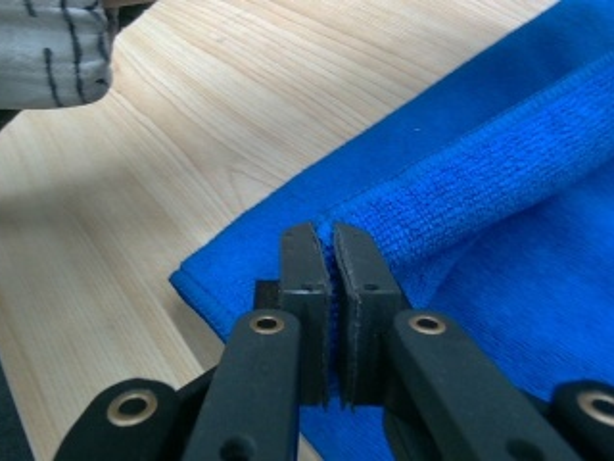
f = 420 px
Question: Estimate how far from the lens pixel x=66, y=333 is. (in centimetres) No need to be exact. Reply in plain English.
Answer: From the lens, pixel x=66, y=333 is about 17 centimetres away.

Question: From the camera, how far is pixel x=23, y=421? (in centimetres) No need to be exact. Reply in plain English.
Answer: Pixel x=23, y=421 lies at roughly 15 centimetres from the camera.

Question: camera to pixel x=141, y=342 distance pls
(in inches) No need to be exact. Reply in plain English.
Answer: The camera is separated from pixel x=141, y=342 by 6 inches.

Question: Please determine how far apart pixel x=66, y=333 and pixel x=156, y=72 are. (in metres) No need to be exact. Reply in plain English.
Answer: The vector from pixel x=66, y=333 to pixel x=156, y=72 has a length of 0.19 metres.

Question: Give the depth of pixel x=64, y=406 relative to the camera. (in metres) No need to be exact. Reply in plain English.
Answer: Measured from the camera, pixel x=64, y=406 is 0.15 metres away.

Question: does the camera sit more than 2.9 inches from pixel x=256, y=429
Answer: no

